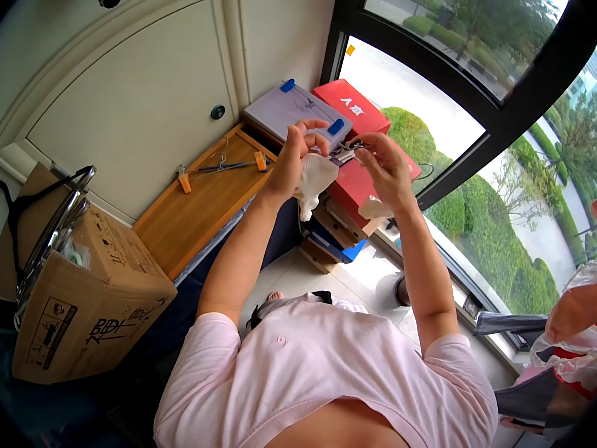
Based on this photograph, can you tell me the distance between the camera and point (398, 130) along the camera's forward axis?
3359 mm

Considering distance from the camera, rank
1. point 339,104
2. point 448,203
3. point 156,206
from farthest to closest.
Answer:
1. point 448,203
2. point 339,104
3. point 156,206

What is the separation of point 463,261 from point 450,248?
13.2 cm

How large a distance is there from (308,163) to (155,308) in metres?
0.477

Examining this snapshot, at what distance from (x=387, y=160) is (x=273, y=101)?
0.521m

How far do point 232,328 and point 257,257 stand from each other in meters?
0.116

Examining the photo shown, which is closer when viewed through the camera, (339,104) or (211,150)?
(211,150)

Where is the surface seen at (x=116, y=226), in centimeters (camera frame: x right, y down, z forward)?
(-44.1, 1.0, 43.0)

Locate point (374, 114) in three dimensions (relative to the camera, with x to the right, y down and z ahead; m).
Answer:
(0.280, -0.398, 0.740)

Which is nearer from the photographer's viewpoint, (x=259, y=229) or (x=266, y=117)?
(x=259, y=229)

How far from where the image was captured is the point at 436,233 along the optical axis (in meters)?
1.248

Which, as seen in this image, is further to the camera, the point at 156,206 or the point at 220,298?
the point at 156,206

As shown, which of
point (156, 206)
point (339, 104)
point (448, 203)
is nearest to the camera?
point (156, 206)

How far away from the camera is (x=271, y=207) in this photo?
32.3 cm

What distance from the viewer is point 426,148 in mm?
3478

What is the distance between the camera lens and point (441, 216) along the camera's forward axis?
13.140 feet

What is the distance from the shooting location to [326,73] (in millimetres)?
832

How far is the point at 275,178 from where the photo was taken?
1.002ft

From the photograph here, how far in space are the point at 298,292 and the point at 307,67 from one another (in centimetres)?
115.9

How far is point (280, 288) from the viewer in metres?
1.297

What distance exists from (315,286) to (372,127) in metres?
0.925

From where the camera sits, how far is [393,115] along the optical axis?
3495mm

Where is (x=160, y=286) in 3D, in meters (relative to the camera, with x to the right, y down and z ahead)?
(-0.308, 0.142, 0.435)
